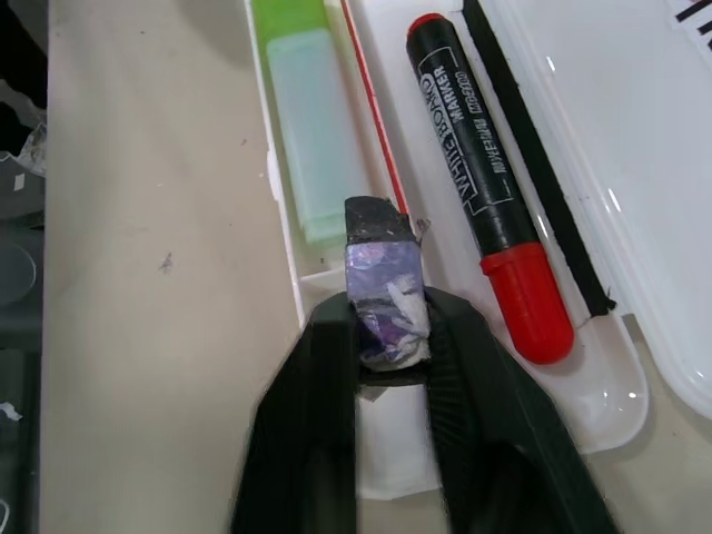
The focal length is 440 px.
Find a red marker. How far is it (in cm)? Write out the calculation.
Pixel: (480, 189)
Endpoints: (461, 200), (515, 178)
Span in pixels = √((515 - 461)² + (200 - 178)²) = 58 px
Actual span ≈ 1.9 cm
Distance from the camera = focal length · actual span / span in pixels = 440 · 1.9 / 58 = 14.4 cm
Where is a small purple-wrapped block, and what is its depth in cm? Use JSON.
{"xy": [382, 285], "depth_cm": 8.4}
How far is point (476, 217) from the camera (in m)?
0.14
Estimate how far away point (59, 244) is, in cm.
16.9
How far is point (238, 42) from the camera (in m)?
0.19
